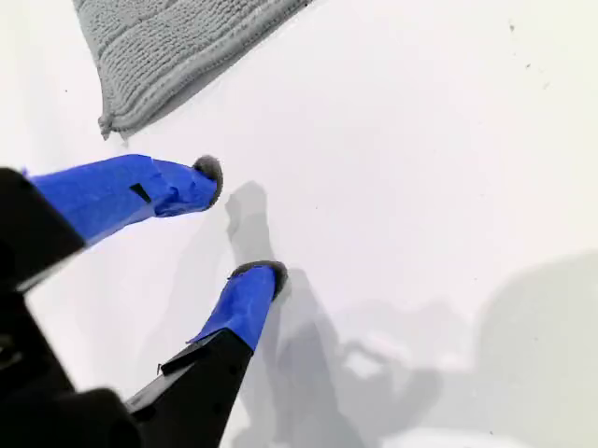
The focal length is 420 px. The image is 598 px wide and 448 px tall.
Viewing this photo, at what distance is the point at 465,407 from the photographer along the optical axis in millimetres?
120

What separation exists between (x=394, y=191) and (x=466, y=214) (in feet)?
0.076

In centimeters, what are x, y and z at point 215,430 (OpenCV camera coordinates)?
(-1.7, 4.1, 8.3)

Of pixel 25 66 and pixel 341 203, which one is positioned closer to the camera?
pixel 341 203

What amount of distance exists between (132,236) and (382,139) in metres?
0.136

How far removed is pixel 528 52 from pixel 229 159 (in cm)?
11.2

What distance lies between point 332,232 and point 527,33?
0.267 feet

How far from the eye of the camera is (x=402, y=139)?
135 mm

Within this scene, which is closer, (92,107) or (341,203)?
(341,203)

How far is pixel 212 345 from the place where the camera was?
9.5cm

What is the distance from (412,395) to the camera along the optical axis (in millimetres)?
129

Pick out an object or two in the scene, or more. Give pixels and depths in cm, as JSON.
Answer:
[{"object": "towel", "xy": [111, 122], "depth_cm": 21.2}]

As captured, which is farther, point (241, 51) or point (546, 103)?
point (241, 51)

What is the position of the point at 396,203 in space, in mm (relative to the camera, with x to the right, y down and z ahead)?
(30, -7, 135)

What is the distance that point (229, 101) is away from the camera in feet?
0.585

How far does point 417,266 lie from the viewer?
13.0 centimetres

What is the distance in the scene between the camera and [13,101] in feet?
0.981

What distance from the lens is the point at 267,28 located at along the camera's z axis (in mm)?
169
